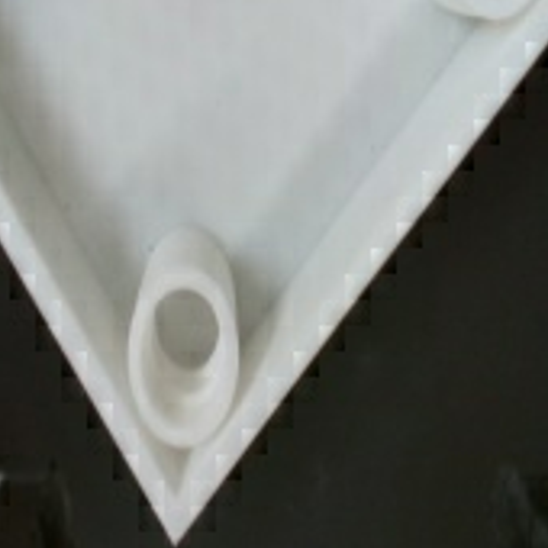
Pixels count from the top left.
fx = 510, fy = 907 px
Question: How far off is pixel (536, 182) from whoever took this picture? Say it as you would aloud.
Answer: Nineteen centimetres.

Question: How far off is pixel (372, 327) from whoever took this picture? Say it as you would aloud.
Answer: Nineteen centimetres.

Question: How far off is pixel (191, 359) from whoever took this picture? Say it as you would aloud.
Answer: Eighteen centimetres.

Question: How far off is pixel (423, 191) from whoever took this picture? Say it as you would aloud.
Answer: Fifteen centimetres.

Question: How far off is pixel (4, 195) from whoever took this picture? Say it as you would aloud.
Answer: Fourteen centimetres.

Question: How far off is pixel (301, 117) from whoever took this picture? Say it as you would aloud.
Answer: Seventeen centimetres.

